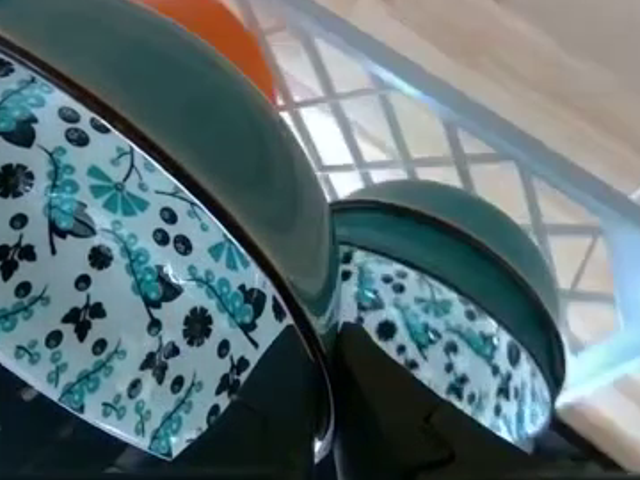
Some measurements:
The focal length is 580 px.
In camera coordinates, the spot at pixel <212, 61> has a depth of 3.8 in.
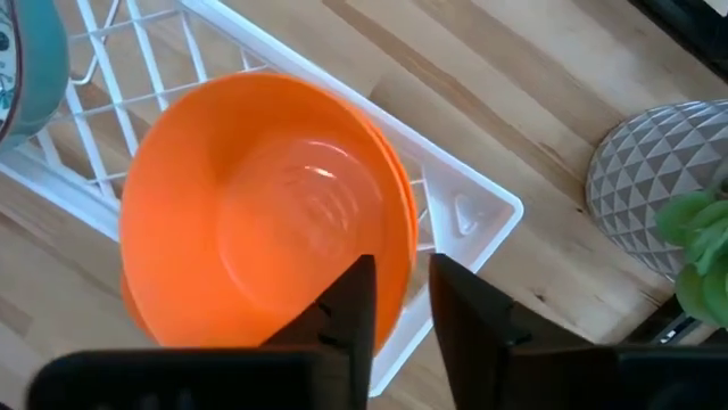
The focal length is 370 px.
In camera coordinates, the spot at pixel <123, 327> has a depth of 15.9 in.
